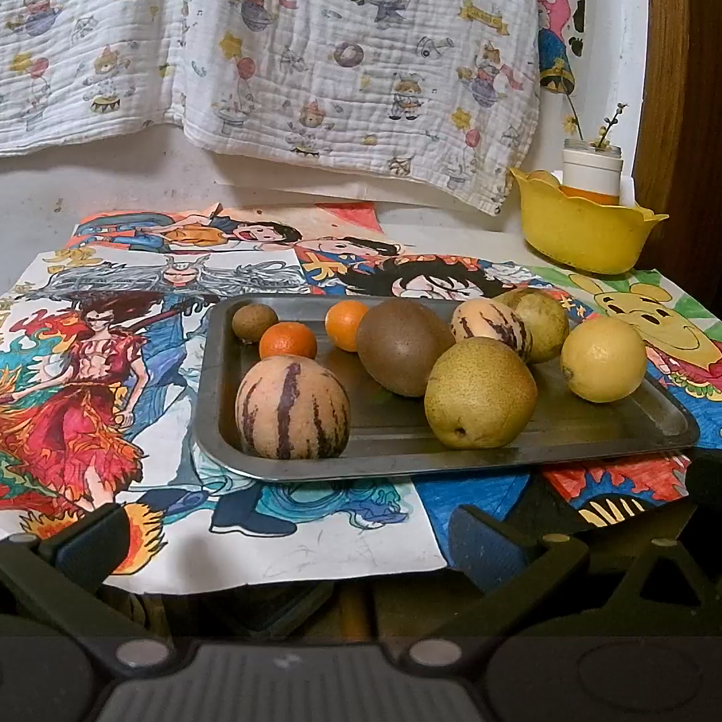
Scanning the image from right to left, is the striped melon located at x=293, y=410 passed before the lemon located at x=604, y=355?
no
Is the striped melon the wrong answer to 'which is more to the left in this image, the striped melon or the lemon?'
no
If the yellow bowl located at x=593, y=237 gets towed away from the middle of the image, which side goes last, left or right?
left
